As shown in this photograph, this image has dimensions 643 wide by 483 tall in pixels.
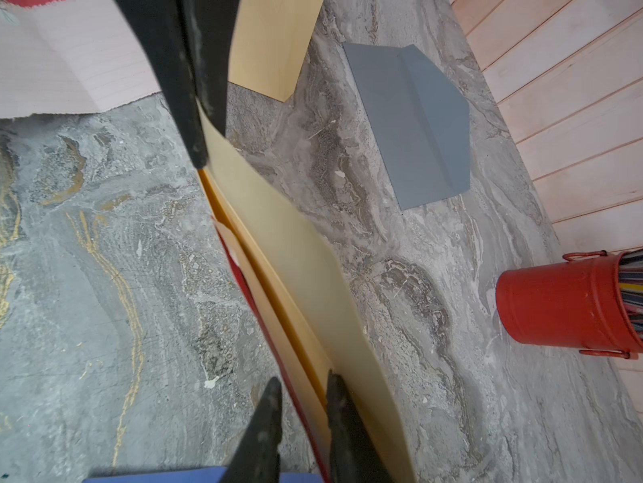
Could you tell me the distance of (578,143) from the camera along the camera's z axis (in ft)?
1.46

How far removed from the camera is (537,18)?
443 mm

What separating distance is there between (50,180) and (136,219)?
62mm

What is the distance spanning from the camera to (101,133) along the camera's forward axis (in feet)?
0.69

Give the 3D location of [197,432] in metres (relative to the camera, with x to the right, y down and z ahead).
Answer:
(-0.092, 0.132, 0.197)

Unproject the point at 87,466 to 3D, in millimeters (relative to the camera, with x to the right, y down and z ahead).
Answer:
(-151, 135, 167)

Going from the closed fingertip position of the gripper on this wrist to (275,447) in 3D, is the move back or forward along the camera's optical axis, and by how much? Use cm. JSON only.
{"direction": "back", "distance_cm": 2.6}

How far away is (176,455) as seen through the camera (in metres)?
0.19

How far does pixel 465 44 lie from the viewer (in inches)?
19.51

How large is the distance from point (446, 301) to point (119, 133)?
373mm

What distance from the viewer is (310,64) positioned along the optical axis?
1.064ft

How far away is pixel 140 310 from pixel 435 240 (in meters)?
0.32

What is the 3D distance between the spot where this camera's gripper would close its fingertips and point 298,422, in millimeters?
164

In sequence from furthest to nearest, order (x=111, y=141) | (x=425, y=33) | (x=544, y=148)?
(x=544, y=148)
(x=425, y=33)
(x=111, y=141)

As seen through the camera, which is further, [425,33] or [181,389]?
[425,33]

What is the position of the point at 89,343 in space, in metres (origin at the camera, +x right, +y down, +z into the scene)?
(-0.161, 0.066, 0.180)

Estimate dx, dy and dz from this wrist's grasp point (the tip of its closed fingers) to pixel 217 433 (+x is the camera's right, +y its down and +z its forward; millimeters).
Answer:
(-75, 86, 107)

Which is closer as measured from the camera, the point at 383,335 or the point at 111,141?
the point at 111,141

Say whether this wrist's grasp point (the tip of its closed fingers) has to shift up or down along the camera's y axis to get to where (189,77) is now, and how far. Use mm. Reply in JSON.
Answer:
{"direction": "up", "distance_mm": 90}

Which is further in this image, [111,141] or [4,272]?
[111,141]

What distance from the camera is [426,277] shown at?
0.33m

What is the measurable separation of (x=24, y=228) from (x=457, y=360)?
0.41 m

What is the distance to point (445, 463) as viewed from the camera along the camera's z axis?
0.29 meters

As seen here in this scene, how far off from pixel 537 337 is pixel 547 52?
1.353 feet

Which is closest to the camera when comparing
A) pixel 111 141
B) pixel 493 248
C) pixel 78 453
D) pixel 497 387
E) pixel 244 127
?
pixel 78 453

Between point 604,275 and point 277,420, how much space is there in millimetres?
369

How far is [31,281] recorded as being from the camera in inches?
6.82
